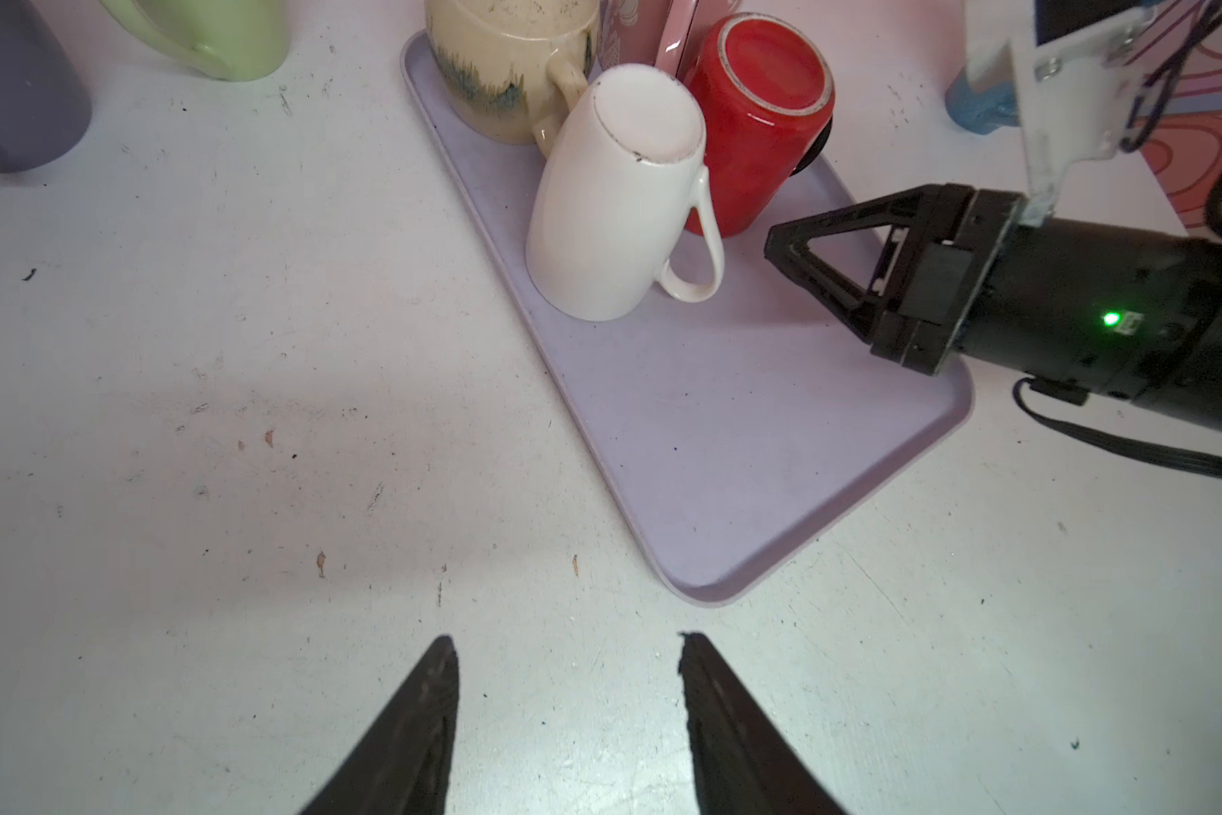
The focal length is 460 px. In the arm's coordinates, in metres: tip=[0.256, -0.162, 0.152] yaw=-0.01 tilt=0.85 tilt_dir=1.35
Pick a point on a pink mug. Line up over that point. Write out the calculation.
Pink mug: at (649, 24)
Spot straight below the gripper: (499, 621)
Gap right in the image ≈ 0.075 m
Gap up in the image ≈ 0.330 m
Image right, in the arm's axes = (cos(yaw), sin(yaw)) = (cos(-0.01), sin(-0.01)) = (1.000, -0.010)
Image up, in the arm's axes = (-sin(yaw), cos(yaw)) = (0.010, 1.000)
Move = gap right * image right + gap up * image up = 0.075 * (1.000, -0.010) + 0.330 * (0.010, 1.000) = (0.078, 0.329) m
Target = tip + move = (0.256, -0.162) + (0.078, 0.329) = (0.334, 0.167) m
Distance to move = sqrt(0.078^2 + 0.329^2) = 0.338 m
Lined up to begin with (within 0.02 m)? 0.338 >= 0.02, so no
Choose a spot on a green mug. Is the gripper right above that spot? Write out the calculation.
Green mug: at (208, 35)
Spot straight below the gripper: (499, 621)
Gap right in the image ≈ -0.173 m
Gap up in the image ≈ 0.278 m
Image right, in the arm's axes = (cos(yaw), sin(yaw)) = (cos(-0.01), sin(-0.01)) = (1.000, -0.010)
Image up, in the arm's axes = (-sin(yaw), cos(yaw)) = (0.010, 1.000)
Move = gap right * image right + gap up * image up = -0.173 * (1.000, -0.010) + 0.278 * (0.010, 1.000) = (-0.170, 0.280) m
Target = tip + move = (0.256, -0.162) + (-0.170, 0.280) = (0.086, 0.118) m
Distance to move = sqrt((-0.170)^2 + 0.280^2) = 0.328 m
Lined up (within 0.02 m)? 0.328 >= 0.02, so no
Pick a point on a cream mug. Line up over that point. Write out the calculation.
Cream mug: at (507, 63)
Spot straight below the gripper: (499, 621)
Gap right in the image ≈ -0.015 m
Gap up in the image ≈ 0.261 m
Image right, in the arm's axes = (cos(yaw), sin(yaw)) = (cos(-0.01), sin(-0.01)) = (1.000, -0.010)
Image up, in the arm's axes = (-sin(yaw), cos(yaw)) = (0.010, 1.000)
Move = gap right * image right + gap up * image up = -0.015 * (1.000, -0.010) + 0.261 * (0.010, 1.000) = (-0.012, 0.261) m
Target = tip + move = (0.256, -0.162) + (-0.012, 0.261) = (0.244, 0.099) m
Distance to move = sqrt((-0.012)^2 + 0.261^2) = 0.261 m
Lined up to begin with (within 0.02 m)? 0.261 >= 0.02, so no
